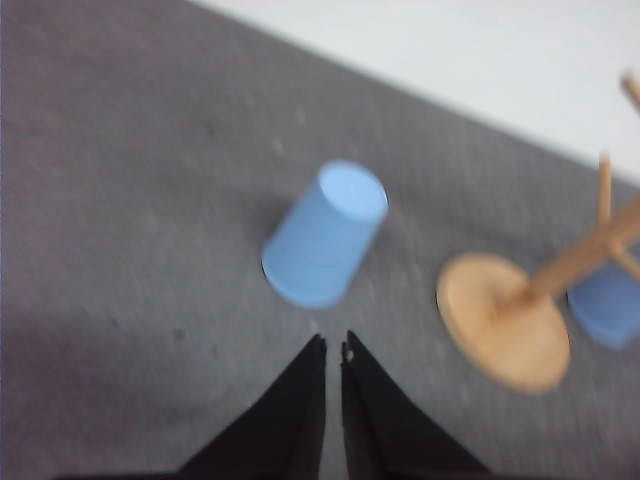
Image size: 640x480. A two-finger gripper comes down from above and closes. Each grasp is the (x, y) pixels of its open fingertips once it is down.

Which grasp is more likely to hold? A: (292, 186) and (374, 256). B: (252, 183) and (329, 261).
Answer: A

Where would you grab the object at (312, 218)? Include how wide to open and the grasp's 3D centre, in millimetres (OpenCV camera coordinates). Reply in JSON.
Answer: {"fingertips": [[288, 194], [380, 248]], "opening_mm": 85, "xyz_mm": [1, -14, 362]}

